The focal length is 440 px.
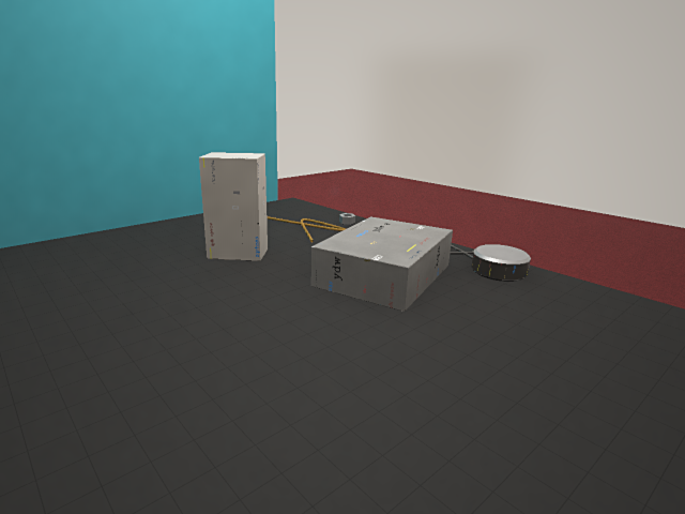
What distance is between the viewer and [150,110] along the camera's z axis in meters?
0.975

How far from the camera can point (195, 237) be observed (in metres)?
0.865

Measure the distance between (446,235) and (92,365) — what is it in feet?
1.740

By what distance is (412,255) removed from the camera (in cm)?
61.7

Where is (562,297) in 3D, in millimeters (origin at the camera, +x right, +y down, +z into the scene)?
(315, 58, 661)

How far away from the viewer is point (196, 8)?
3.236ft

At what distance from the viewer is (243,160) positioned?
69.1 centimetres

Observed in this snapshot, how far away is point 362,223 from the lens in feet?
2.500

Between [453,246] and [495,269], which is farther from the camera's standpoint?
[453,246]

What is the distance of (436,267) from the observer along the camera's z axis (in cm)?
69.3

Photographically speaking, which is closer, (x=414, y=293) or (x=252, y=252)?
(x=414, y=293)

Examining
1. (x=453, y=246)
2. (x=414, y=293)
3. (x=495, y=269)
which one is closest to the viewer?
(x=414, y=293)

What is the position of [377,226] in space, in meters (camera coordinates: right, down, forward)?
(0.057, -0.052, 0.746)

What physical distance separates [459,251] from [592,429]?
459 mm

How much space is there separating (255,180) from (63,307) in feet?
1.103

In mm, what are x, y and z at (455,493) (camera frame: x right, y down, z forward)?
(82, 173, 328)

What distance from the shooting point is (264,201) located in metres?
0.765

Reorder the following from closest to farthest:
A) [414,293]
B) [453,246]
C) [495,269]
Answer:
[414,293]
[495,269]
[453,246]

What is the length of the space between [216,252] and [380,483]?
518 millimetres

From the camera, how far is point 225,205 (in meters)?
0.718

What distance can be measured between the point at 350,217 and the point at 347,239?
0.308 meters

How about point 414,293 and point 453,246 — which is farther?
point 453,246

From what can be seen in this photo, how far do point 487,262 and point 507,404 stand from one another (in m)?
0.316
